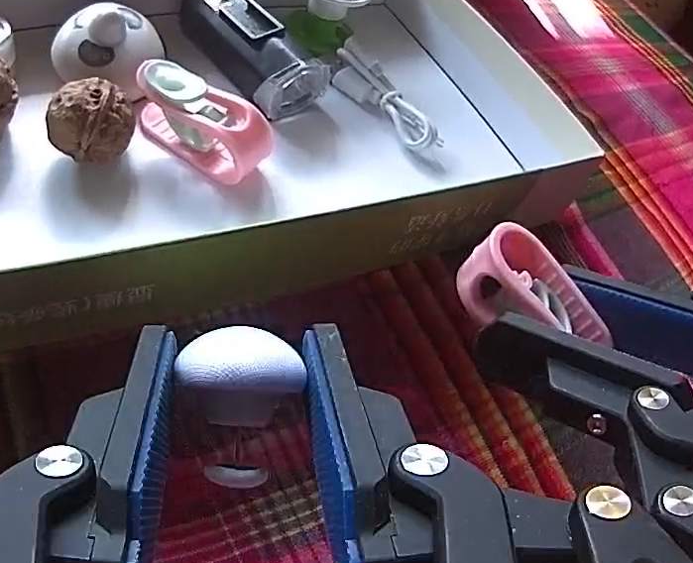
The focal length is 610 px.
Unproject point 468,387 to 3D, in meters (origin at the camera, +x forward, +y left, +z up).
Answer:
(0.179, -0.037, -0.032)

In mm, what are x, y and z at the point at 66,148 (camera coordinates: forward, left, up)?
(164, 82, 38)

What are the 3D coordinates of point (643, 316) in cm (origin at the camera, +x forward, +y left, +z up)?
(14.6, -7.8, -1.1)

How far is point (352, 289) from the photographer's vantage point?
18.6cm

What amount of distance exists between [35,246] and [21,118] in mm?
56

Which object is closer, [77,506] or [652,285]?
[77,506]

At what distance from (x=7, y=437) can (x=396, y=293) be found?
0.390 feet

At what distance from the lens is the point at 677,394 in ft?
0.375

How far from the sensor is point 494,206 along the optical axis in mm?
190

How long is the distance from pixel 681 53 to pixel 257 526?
1.432ft

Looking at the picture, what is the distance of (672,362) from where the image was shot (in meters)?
0.145

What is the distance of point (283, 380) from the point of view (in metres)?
0.110

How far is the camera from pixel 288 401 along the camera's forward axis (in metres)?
0.114

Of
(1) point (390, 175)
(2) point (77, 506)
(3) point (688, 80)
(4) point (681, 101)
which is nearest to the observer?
(2) point (77, 506)

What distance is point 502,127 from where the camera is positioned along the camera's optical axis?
0.245m

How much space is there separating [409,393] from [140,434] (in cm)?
9.9

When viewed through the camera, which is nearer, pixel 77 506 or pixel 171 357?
pixel 77 506

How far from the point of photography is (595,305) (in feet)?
0.508

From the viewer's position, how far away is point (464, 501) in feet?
0.256

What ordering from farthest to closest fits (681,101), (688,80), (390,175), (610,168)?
(688,80)
(681,101)
(610,168)
(390,175)

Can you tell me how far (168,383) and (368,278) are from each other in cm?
9.5

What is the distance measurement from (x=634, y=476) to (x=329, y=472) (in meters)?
0.060

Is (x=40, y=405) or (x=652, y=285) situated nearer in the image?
(x=40, y=405)
